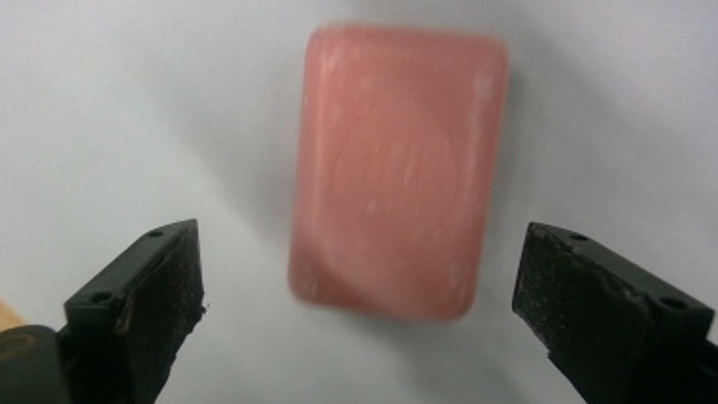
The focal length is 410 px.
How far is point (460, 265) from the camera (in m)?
0.110
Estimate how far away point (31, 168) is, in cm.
14.6
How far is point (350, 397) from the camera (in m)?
0.152
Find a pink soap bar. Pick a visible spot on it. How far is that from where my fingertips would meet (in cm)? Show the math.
Where the fingertips would meet: pixel (349, 250), depth ≈ 11.2 cm
Pink soap bar: pixel (405, 87), depth ≈ 10.3 cm
Forward = object depth − fingertip depth = 10.3 − 11.2 = -0.9 cm
Right of the fingertips ≈ 1.3 cm
Down from the fingertips ≈ -4.1 cm
Total distance = √(forward² + right² + down²) = √((-0.9)² + 1.3² + (-4.1)²) = 4.4 cm
